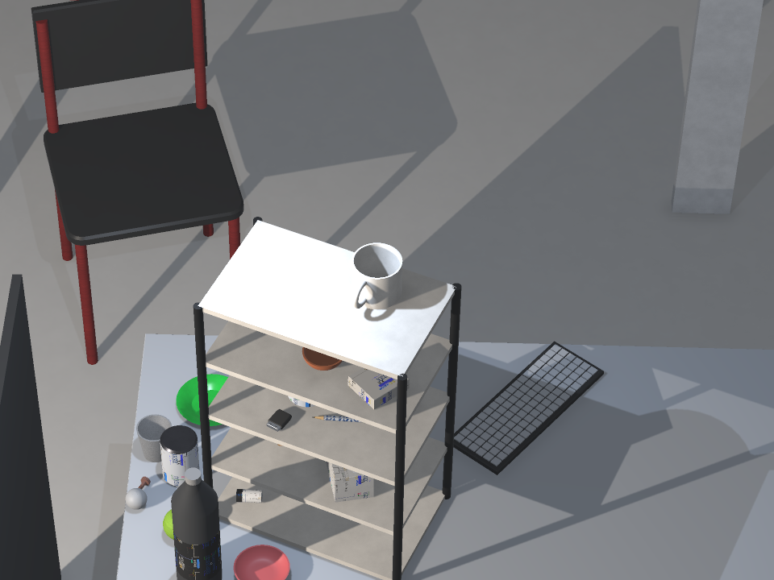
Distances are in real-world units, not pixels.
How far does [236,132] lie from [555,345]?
6.514 feet

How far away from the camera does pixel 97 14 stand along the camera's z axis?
6152 millimetres

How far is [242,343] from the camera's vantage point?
15.456 feet

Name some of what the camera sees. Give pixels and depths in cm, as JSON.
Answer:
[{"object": "bottle", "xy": [196, 529], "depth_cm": 473.3}, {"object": "keyboard", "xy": [526, 408], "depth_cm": 519.4}]

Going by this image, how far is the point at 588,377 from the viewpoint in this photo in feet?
17.238

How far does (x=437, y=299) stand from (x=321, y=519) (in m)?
0.632

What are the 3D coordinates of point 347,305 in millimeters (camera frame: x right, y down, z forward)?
(-71, 28, 4578)

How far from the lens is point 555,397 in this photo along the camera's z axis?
5215 millimetres

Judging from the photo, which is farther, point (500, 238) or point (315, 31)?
point (315, 31)

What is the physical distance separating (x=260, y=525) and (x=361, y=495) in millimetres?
259

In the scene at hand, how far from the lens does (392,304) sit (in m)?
4.578

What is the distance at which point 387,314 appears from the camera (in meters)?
4.564

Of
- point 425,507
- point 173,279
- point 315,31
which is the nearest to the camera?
point 425,507

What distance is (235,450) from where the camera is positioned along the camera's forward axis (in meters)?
4.918

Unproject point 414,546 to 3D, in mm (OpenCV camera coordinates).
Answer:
(54, 501, 4950)

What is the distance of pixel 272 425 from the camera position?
4.757 meters

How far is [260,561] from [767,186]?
251.9 cm

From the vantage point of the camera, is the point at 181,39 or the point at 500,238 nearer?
the point at 181,39
